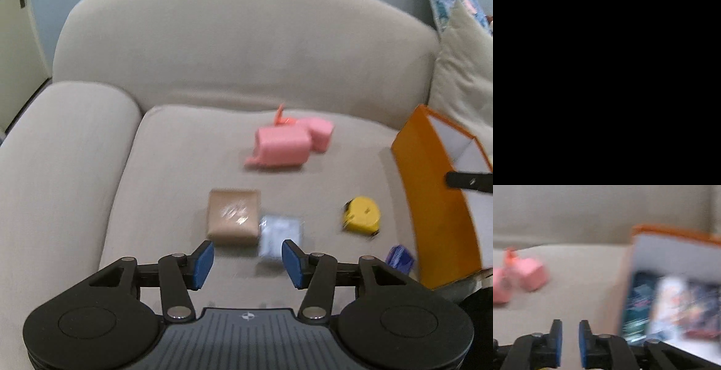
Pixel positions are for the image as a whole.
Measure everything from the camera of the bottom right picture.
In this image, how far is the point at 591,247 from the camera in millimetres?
448

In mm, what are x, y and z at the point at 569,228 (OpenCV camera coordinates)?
(-76, -98, 442)

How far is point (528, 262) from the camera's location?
37.2cm

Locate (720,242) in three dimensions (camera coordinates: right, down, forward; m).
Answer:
(0.158, -0.046, 0.278)

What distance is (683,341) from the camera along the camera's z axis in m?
0.30

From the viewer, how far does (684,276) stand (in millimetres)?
333

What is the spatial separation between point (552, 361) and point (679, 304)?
0.26 m

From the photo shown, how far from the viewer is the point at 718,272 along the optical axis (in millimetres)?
311

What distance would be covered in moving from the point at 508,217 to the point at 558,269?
17.8 centimetres

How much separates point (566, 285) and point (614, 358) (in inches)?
12.47

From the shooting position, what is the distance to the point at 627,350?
84mm

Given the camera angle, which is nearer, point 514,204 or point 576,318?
point 576,318

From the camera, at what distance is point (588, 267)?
1.343 ft

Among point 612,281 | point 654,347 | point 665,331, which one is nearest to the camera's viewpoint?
point 654,347

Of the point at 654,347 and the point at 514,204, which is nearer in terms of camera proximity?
the point at 654,347

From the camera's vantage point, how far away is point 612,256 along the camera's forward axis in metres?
0.42

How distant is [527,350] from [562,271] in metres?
0.34
